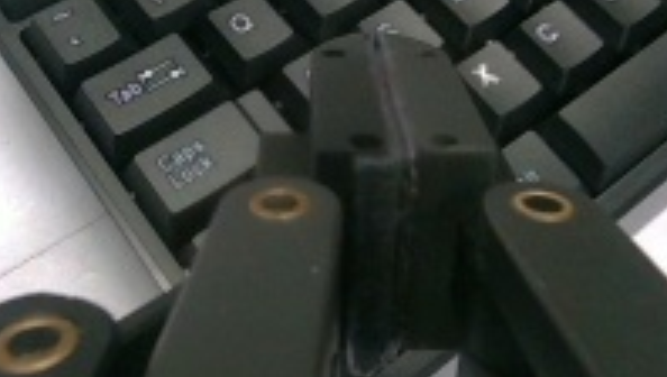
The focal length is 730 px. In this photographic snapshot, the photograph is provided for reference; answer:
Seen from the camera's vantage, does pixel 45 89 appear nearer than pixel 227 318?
No

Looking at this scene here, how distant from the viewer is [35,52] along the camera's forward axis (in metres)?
0.143

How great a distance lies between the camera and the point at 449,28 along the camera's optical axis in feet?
0.500

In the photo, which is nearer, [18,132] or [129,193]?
[129,193]

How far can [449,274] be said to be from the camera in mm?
88

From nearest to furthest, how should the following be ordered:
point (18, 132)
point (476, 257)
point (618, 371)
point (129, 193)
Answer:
point (618, 371), point (476, 257), point (129, 193), point (18, 132)

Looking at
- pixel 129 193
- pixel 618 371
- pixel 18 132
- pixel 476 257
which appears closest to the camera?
pixel 618 371

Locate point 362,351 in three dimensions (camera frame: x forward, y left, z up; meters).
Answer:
(0.091, -0.003, -0.020)

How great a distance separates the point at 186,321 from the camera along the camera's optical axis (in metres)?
0.062

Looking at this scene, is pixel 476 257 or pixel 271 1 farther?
pixel 271 1

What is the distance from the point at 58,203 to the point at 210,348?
0.326ft

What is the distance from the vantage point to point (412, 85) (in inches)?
3.74

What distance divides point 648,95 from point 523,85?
27mm

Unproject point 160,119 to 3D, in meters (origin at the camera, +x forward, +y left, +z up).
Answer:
(0.135, 0.032, 0.013)

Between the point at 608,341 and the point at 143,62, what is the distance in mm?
105

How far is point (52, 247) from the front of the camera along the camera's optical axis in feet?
0.469

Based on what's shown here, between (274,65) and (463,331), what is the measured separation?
2.98 inches

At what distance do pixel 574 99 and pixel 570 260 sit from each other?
8.2 centimetres

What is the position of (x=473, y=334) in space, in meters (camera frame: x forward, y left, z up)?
(0.086, -0.016, -0.017)

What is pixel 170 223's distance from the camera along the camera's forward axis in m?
0.127

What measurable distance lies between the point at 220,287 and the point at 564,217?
0.037 metres

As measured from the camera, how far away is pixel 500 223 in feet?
0.251

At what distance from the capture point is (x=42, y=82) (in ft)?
0.455
